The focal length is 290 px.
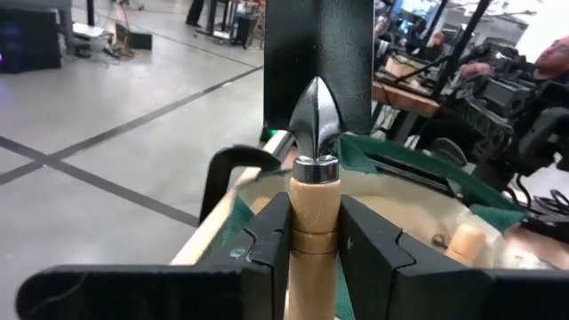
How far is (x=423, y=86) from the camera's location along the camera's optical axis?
1574mm

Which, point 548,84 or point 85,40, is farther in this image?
point 85,40

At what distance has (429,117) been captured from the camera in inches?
53.49

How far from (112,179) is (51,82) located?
4.863ft

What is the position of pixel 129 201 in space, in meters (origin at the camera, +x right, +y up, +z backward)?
(-0.823, -0.204, -1.499)

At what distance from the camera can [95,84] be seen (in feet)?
8.36

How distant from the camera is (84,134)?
6.210ft

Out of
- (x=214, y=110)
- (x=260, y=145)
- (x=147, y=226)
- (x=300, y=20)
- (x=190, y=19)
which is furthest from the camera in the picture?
(x=190, y=19)

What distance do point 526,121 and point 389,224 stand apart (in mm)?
508

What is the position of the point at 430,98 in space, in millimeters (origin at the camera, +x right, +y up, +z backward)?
(717, 319, -1421)

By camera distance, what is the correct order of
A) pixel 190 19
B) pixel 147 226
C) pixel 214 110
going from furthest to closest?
pixel 190 19 → pixel 214 110 → pixel 147 226

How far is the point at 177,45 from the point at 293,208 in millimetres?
4813

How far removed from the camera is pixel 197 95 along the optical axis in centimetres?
294.2

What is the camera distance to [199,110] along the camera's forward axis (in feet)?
8.67

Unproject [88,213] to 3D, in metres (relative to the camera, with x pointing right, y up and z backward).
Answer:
(-0.946, -0.246, -1.361)

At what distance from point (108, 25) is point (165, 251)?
3.31 m

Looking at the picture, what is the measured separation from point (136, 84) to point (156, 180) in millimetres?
1541

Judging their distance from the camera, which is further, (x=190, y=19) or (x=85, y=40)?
(x=190, y=19)

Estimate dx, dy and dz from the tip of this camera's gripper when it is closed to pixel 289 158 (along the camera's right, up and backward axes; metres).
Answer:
(-0.005, 0.025, -0.389)

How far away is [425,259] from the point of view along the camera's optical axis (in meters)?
0.06

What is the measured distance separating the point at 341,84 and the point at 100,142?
7.063 feet

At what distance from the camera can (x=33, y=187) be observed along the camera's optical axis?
1.41 metres

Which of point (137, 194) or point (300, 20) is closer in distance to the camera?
point (300, 20)

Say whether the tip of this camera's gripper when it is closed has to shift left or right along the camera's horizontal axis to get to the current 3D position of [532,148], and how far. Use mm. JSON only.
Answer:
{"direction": "right", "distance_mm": 290}

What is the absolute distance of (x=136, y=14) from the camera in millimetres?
4750

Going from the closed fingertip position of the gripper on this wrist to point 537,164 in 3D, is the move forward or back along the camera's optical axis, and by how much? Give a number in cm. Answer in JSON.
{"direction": "forward", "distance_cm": 24.2}

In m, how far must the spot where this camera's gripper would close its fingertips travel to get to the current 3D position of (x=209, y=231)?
0.21
